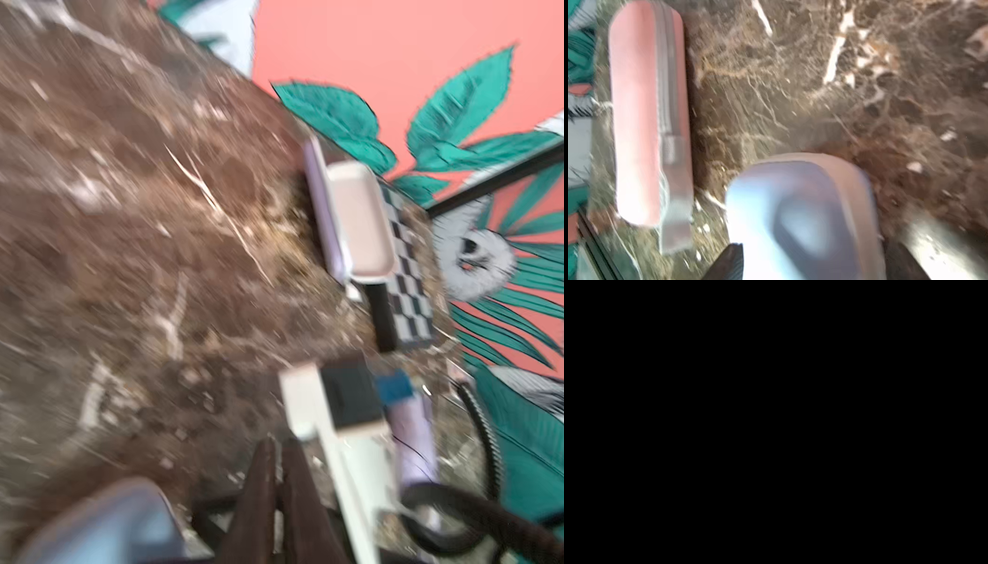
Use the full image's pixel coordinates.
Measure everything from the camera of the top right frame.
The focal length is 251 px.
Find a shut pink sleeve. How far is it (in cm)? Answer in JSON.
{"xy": [637, 110], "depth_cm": 19.6}
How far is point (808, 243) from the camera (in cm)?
9.8
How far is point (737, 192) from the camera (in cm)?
11.7
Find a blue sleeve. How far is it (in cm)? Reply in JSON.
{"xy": [808, 218], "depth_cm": 10.0}
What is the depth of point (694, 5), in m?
0.221
